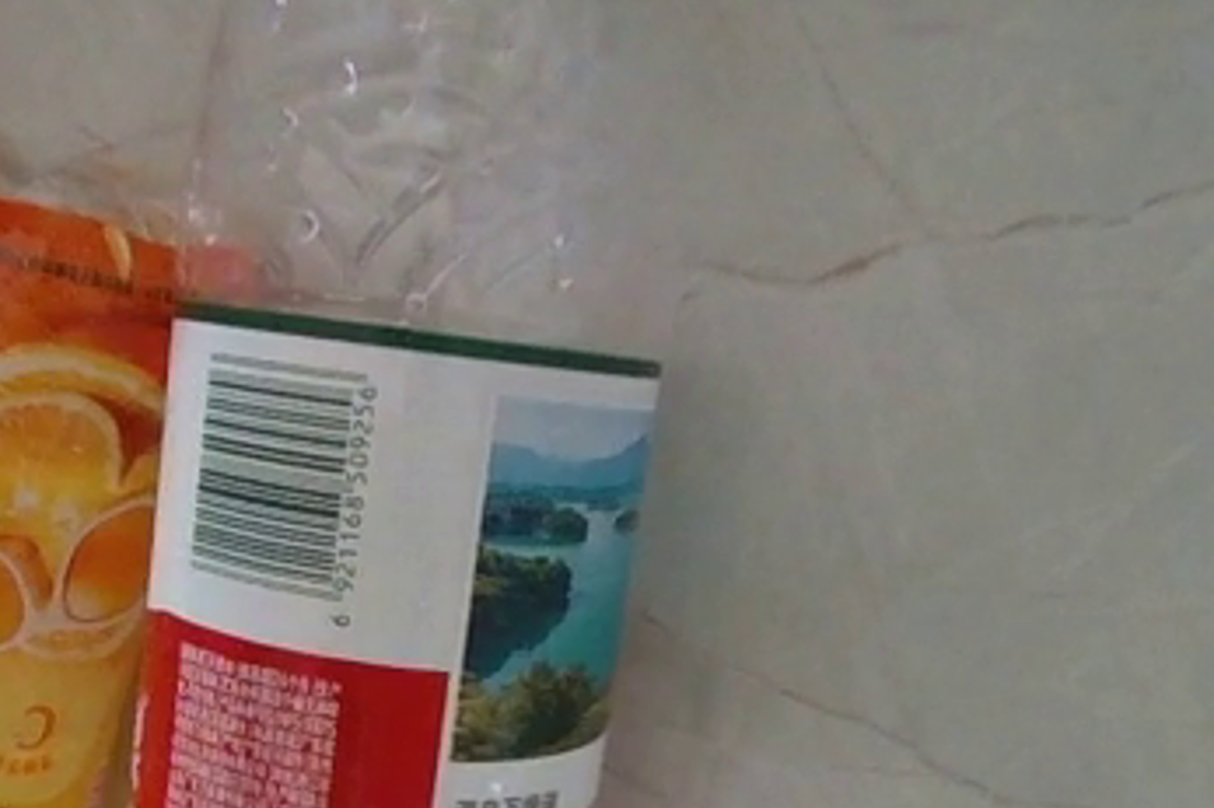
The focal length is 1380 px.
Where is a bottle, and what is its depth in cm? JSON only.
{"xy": [414, 386], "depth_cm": 15.0}
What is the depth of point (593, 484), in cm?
16.0
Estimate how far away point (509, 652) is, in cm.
15.8
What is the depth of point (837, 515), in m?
0.190
